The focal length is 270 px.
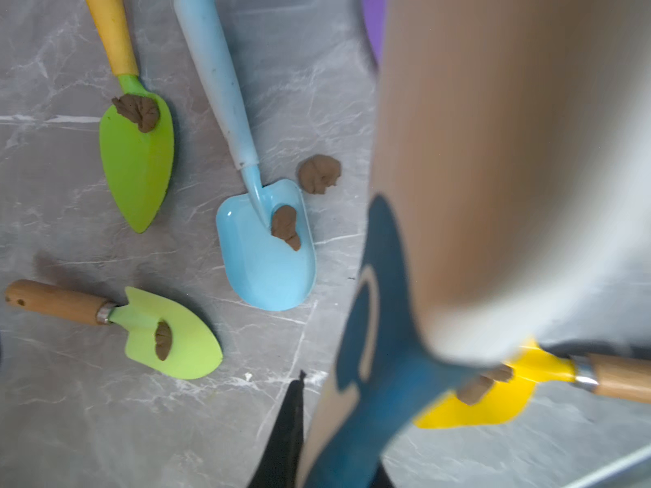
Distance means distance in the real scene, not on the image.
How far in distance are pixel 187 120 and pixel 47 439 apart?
0.369 meters

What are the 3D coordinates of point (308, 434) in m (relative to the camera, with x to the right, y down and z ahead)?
(-0.005, 0.050, 0.077)

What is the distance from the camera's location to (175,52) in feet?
0.667

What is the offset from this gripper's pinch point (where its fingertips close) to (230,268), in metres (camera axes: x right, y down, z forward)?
(-0.069, -0.032, 0.107)

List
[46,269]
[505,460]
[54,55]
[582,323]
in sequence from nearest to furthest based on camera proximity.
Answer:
[582,323]
[505,460]
[54,55]
[46,269]

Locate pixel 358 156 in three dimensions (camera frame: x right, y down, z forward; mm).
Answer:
(22, -56, 187)

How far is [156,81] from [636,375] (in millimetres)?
364

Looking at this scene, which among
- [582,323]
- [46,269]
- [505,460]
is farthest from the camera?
[46,269]

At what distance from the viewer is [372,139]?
0.184 meters

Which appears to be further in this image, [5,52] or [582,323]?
[5,52]

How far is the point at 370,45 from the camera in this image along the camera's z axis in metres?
0.175

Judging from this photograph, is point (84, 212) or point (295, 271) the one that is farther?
point (84, 212)

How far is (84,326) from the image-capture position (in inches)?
10.45

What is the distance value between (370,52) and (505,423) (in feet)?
0.839

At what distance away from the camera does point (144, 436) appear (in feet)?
0.890

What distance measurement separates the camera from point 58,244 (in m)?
0.257

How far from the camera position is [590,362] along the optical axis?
166 mm

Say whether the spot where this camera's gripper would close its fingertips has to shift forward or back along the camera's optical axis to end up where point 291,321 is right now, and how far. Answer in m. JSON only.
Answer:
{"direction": "forward", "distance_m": 0.123}

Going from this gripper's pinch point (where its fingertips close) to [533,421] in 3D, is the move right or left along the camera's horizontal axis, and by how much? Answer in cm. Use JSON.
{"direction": "right", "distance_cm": 14.5}

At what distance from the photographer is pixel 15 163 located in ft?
0.828

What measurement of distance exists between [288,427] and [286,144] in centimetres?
16.8

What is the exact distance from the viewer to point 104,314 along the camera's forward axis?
236 millimetres

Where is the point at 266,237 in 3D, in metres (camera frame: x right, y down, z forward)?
(-0.045, -0.005, 0.205)

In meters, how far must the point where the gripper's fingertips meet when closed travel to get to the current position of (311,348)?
0.126

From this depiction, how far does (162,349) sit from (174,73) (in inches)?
8.35

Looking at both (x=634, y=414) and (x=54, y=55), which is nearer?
(x=634, y=414)

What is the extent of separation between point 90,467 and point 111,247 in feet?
0.782
